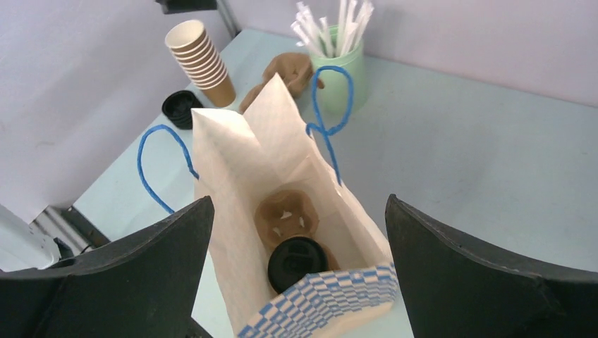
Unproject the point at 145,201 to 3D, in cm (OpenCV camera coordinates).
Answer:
(-35.8, 7.3, 69.4)

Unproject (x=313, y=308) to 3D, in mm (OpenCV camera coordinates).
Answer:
(12, 140, 304)

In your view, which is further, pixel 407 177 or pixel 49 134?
pixel 49 134

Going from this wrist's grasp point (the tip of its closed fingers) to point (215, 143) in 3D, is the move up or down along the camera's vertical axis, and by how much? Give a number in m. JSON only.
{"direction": "up", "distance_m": 0.053}

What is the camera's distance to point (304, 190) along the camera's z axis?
0.570 metres

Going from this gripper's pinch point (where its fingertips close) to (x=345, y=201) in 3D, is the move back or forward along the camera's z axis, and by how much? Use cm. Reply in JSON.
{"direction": "forward", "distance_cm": 17.9}

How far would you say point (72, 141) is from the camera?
74.5 cm

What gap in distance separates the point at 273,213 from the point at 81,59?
0.578 metres

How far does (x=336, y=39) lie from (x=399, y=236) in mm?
578

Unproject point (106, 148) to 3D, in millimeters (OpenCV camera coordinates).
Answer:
(-529, -57, 819)

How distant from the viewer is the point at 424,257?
10.2 centimetres

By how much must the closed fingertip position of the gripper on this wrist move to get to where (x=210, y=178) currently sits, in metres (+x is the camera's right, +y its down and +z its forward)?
(-0.109, -0.005, 0.221)

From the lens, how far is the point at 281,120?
0.391 metres

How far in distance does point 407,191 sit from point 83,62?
77.2 centimetres

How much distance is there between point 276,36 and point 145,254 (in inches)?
36.27

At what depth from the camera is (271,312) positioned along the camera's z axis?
0.814ft

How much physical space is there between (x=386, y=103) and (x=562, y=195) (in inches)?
14.05

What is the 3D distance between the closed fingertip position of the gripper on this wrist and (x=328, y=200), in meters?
0.421

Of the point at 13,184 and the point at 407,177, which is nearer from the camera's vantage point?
the point at 407,177

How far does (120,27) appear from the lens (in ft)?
2.407

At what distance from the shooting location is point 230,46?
3.069 ft

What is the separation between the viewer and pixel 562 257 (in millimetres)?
449

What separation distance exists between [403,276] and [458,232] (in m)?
0.034

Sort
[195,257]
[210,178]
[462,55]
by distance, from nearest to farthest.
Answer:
[195,257], [210,178], [462,55]

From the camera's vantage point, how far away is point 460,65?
0.653 meters

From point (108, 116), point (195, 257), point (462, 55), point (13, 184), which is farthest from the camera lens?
point (108, 116)

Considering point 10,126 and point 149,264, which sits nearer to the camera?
point 149,264
